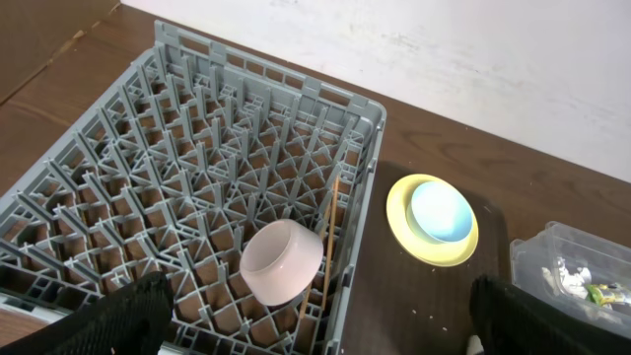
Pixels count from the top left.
[request] Does the white cup appear on the left or right relative to the tool tip?
[reply] Left, judging by the image.
[request] Report the depth value at the white cup. Use millimeters.
[reply] Depth: 396 millimeters.
